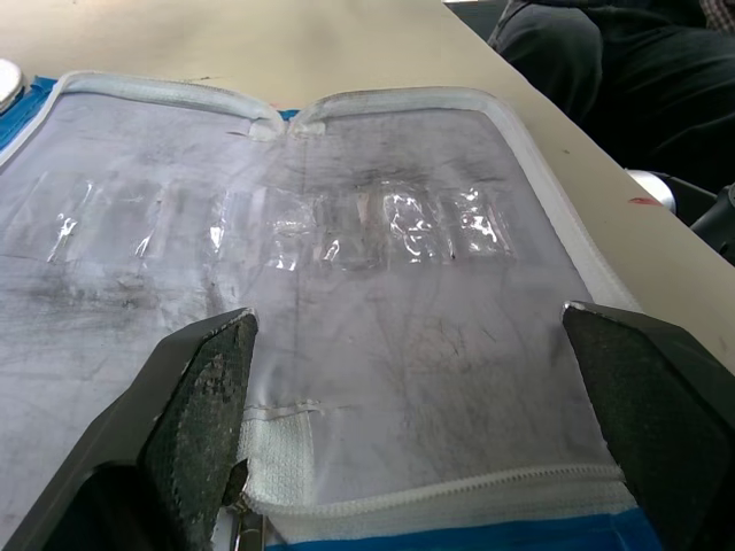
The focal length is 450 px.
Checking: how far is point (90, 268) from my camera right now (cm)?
11.0cm, roughly.
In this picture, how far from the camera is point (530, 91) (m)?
Roughly 0.204m from the viewpoint.
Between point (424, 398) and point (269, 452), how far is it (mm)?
Somewhere around 32mm.
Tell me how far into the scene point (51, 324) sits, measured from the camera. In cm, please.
Maybe 9.9cm.
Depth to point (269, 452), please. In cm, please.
It's about 8.2cm away.
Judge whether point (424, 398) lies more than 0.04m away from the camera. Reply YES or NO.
YES
